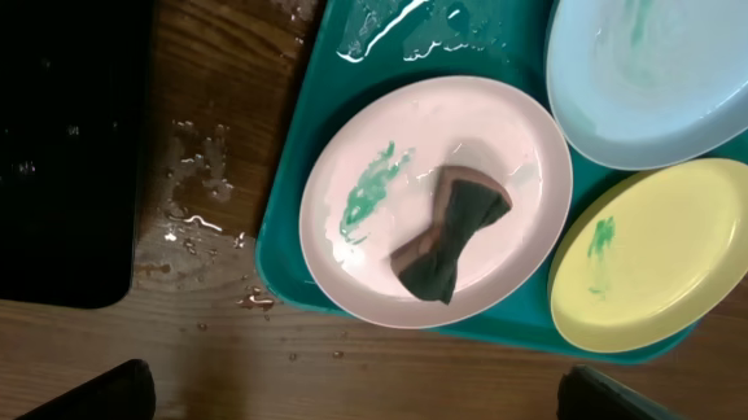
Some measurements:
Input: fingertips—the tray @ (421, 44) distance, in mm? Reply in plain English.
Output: From the end effector fingertips to the tray @ (421, 44) it is 208 mm.
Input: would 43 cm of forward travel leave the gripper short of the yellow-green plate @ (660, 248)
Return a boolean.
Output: False
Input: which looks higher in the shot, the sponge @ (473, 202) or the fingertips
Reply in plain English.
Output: In the shot, the sponge @ (473, 202) appears higher than the fingertips.
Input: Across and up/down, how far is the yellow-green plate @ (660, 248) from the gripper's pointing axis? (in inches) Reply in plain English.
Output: In the end effector's frame, pointing the fingers straight at the yellow-green plate @ (660, 248) calls for a shift of 10.1 in to the right and 3.7 in down.
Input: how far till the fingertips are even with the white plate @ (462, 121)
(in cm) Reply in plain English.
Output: The forward offset of the white plate @ (462, 121) from the gripper's fingertips along the gripper's pointing direction is 20.0 cm.
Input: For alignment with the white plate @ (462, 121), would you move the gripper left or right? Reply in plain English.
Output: To reach the white plate @ (462, 121), the hand has to go right.
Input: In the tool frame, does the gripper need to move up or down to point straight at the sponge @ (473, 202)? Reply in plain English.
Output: For pointing at the sponge @ (473, 202), the required vertical shift in the tool frame is down.
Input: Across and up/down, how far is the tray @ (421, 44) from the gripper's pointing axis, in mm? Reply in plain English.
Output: Aligning the claw with the tray @ (421, 44) in the gripper's frame takes 37 mm to the right and 64 mm up.
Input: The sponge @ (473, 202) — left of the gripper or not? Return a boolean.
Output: False
